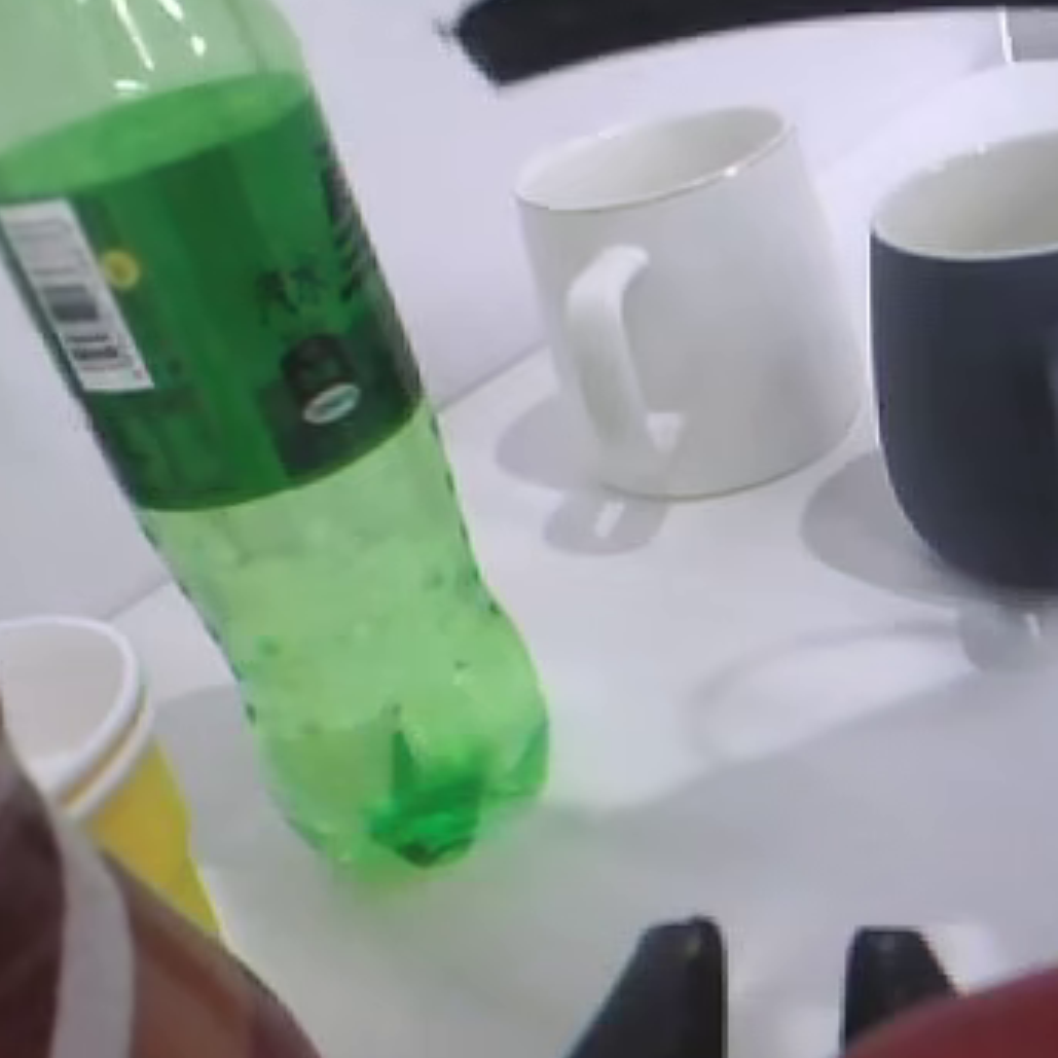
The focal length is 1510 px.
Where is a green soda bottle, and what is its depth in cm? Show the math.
Position in the image: (134, 131)
Opposite edges: (99, 443), (388, 298)
Span in the image = √((388 - 99)² + (443 - 298)²) = 323 px
Actual span ≈ 5.6 cm
Depth = focal length · actual span / span in the image = 1510 · 5.6 / 323 = 26.2 cm
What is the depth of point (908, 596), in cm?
35.7
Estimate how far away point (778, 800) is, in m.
0.307
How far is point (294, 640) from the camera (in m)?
0.284
